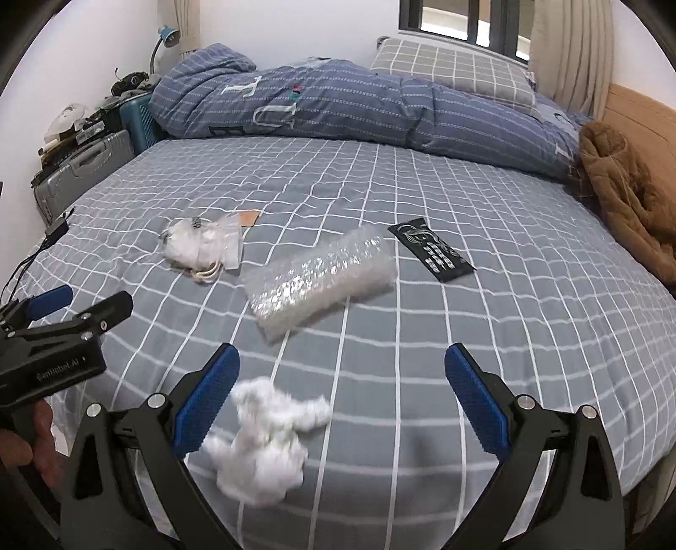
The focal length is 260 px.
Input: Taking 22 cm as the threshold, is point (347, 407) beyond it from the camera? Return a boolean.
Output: False
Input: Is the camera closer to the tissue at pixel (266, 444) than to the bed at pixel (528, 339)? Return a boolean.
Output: True
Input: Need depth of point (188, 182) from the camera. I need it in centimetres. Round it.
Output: 48 cm
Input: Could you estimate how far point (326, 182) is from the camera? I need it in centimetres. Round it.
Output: 47 cm
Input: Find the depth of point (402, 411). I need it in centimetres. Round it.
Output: 17 cm
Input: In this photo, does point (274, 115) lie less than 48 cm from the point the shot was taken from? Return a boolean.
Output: False
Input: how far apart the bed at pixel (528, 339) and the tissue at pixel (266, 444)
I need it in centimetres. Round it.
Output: 26 cm
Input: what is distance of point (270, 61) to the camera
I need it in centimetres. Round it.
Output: 86 cm
